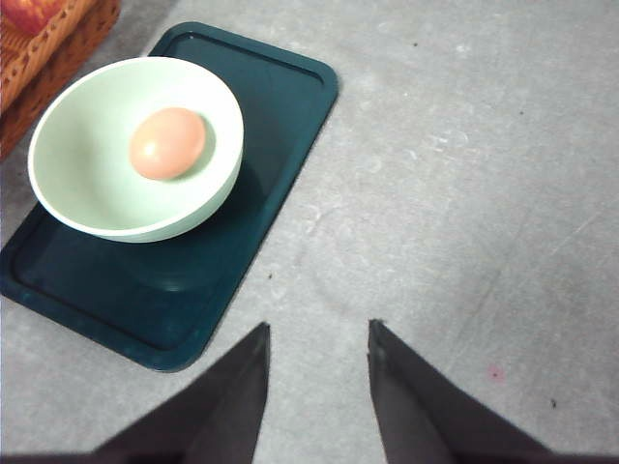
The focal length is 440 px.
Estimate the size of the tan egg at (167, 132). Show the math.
True size ≈ 5.4 cm
Opposite edges: (167, 108), (167, 179)
Apparent size = 179 - 108 = 71 px
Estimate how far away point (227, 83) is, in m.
0.37
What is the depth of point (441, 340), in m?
0.29
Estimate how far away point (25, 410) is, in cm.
27.5
